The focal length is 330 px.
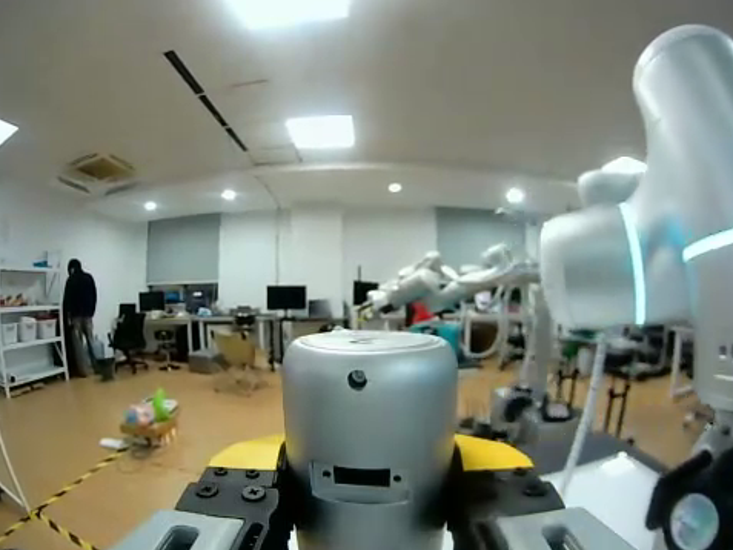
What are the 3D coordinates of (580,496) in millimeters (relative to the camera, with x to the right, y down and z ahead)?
(311, 318, 314)

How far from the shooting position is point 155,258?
15.324ft

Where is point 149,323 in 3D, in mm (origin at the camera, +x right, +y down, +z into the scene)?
(-3367, 683, 4207)

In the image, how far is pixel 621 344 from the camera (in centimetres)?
157.0

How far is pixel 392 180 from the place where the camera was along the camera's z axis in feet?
13.503

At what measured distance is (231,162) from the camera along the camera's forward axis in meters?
3.437

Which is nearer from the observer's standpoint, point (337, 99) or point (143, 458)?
point (143, 458)

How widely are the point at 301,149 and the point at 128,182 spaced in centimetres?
246.4

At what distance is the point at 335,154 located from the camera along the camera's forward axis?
11.536 ft

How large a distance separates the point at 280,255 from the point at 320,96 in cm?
285.3

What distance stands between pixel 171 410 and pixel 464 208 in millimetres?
4612

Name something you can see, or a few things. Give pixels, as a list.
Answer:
- silver cylinder (369, 410)

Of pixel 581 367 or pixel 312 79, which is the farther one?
pixel 581 367

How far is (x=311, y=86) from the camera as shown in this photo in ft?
7.213

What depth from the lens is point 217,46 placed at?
5.110ft

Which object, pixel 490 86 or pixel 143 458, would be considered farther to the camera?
pixel 490 86

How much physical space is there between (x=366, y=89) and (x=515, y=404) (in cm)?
259.8

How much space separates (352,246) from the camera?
15.627ft
